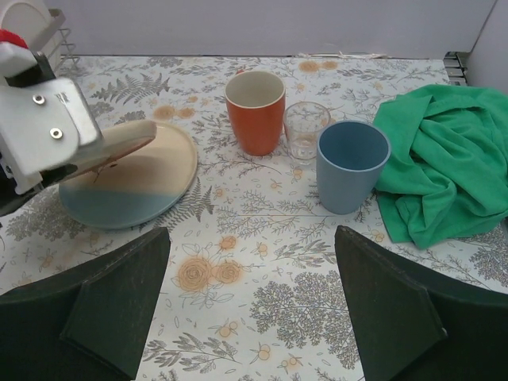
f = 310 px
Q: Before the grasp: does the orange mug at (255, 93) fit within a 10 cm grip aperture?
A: yes
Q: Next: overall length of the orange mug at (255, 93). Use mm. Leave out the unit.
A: 118
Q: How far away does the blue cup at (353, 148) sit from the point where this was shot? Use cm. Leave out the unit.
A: 38.1
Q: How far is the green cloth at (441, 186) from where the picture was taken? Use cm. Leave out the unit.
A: 33.7
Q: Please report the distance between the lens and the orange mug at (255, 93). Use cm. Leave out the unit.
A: 44.8
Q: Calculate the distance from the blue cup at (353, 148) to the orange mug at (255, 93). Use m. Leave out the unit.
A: 0.164
